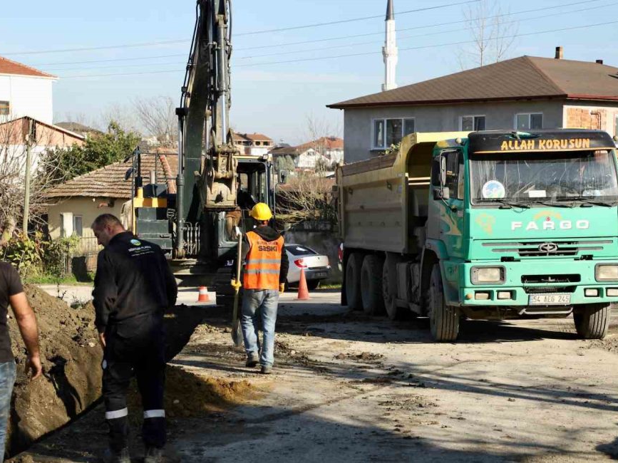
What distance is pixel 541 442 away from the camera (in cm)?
741

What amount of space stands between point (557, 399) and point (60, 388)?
15.8 feet

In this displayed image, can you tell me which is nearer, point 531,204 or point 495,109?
point 531,204

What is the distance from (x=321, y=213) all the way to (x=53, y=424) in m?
28.0

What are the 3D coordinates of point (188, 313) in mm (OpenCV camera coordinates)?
(-2273, 1541, 18150)

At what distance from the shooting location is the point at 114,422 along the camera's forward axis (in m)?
6.88

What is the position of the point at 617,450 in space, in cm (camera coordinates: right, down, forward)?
(231, 164, 712)

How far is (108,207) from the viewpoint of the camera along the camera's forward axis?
144 ft

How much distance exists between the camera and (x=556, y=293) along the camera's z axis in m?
12.2

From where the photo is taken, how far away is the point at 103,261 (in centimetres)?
710

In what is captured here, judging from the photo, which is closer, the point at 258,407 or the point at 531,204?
the point at 258,407

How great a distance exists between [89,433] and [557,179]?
7.16 m

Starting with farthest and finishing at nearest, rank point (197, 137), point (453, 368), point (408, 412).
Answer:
point (197, 137)
point (453, 368)
point (408, 412)

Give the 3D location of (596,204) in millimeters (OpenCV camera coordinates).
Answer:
(3720, -345, 12302)

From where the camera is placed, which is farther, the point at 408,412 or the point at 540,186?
the point at 540,186

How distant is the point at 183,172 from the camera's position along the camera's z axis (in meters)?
18.5

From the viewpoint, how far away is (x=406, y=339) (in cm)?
1401

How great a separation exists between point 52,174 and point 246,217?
24.2 metres

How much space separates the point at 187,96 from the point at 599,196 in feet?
28.1

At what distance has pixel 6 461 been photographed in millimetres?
6855

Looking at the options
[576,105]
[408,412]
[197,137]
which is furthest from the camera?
[576,105]

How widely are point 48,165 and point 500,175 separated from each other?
32124mm

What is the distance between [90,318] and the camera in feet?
44.5
